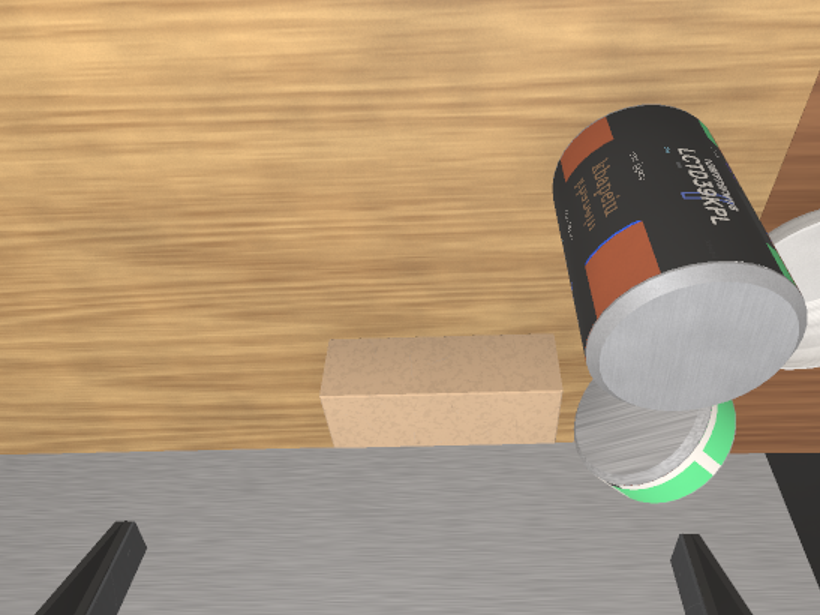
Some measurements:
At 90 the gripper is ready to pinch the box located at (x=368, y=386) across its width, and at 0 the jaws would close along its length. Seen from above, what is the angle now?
approximately 2 deg
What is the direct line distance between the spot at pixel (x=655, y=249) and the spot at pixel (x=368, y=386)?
approximately 0.189m
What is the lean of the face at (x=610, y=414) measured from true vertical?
approximately 0 deg
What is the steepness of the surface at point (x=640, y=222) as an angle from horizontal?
approximately 90 deg
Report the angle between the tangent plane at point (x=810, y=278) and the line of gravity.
approximately 90 deg
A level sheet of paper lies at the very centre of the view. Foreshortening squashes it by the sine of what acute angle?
approximately 46 deg
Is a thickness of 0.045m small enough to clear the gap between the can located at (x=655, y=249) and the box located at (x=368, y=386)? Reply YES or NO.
YES
